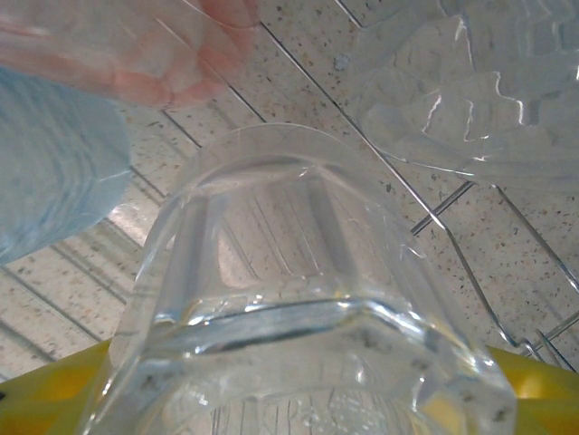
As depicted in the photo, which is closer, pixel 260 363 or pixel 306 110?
pixel 260 363

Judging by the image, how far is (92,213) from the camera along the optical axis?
0.151 metres

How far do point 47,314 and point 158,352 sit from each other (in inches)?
7.68

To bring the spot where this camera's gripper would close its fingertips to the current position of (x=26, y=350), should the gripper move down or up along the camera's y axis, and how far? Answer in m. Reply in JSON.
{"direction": "down", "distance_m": 0.048}

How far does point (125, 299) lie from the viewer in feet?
0.713

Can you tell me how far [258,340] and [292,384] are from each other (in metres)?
0.014

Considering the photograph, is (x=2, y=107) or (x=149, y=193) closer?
(x=2, y=107)

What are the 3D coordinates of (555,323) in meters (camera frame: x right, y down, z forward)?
(0.176, 0.068, 0.233)

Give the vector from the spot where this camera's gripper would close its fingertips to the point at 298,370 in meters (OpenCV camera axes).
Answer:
(0.000, -0.002, -0.016)

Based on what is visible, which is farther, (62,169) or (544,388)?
(62,169)

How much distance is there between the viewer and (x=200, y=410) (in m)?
0.077

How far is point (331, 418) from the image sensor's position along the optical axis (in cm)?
8.0

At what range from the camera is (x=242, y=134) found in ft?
0.610

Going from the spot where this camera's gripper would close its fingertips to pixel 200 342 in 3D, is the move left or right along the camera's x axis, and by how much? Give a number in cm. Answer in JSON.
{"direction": "left", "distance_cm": 2.0}

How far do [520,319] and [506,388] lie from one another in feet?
0.588

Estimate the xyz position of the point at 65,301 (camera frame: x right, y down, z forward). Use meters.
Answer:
(-0.139, 0.049, 0.217)

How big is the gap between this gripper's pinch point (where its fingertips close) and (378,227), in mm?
117

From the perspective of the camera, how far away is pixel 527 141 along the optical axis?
7.78 inches

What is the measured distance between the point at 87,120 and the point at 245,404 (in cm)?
11.7

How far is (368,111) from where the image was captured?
0.190m

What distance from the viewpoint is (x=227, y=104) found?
0.613ft

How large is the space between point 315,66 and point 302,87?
0.48 inches

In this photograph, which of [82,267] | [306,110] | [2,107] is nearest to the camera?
[2,107]

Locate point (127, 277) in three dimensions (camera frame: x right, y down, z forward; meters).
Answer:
(-0.100, 0.034, 0.214)

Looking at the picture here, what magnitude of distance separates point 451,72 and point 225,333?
180mm

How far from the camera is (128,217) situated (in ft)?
0.665

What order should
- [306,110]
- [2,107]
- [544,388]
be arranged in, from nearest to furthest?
[544,388], [2,107], [306,110]
